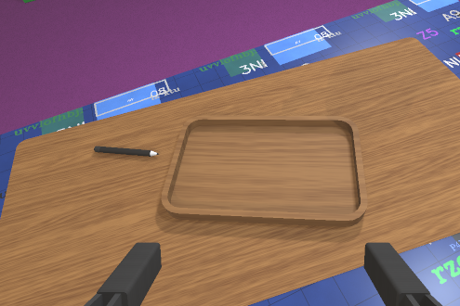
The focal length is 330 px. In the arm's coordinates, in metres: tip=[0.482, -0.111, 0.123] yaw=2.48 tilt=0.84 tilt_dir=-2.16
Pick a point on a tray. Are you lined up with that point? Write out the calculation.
Tray: pixel (268, 171)
Spot straight below the gripper: below the picture
Error right in the picture ≈ -0.008 m
Error up in the picture ≈ 0.166 m
Picture right, in the arm's axes = (cos(yaw), sin(yaw)) = (cos(2.48), sin(2.48)) = (-0.789, 0.614)
Picture up, in the arm's axes = (-sin(yaw), cos(yaw)) = (-0.614, -0.789)
Move = error right × picture right + error up × picture up = -0.008 × (-0.789, 0.614) + 0.166 × (-0.614, -0.789) = (-0.096, -0.136) m
Goal = tip + move = (0.482, -0.111) + (-0.096, -0.136) = (0.386, -0.247) m
Distance to move = √((-0.096)² + (-0.136)²) = 0.166 m
Lined up (within 0.02 m)? 0.166 ≥ 0.02, so no
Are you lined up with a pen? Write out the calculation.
Pen: pixel (124, 151)
Spot straight below the gripper: below the picture
Error right in the picture ≈ -0.189 m
Error up in the picture ≈ 0.203 m
Picture right, in the arm's axes = (cos(yaw), sin(yaw)) = (cos(2.48), sin(2.48)) = (-0.789, 0.614)
Picture up, in the arm's axes = (-sin(yaw), cos(yaw)) = (-0.614, -0.789)
Move = error right × picture right + error up × picture up = -0.189 × (-0.789, 0.614) + 0.203 × (-0.614, -0.789) = (0.024, -0.276) m
Goal = tip + move = (0.482, -0.111) + (0.024, -0.276) = (0.506, -0.387) m
Distance to move = √(0.024² + (-0.276)²) = 0.277 m
Lined up (within 0.02 m)? 0.277 ≥ 0.02, so no
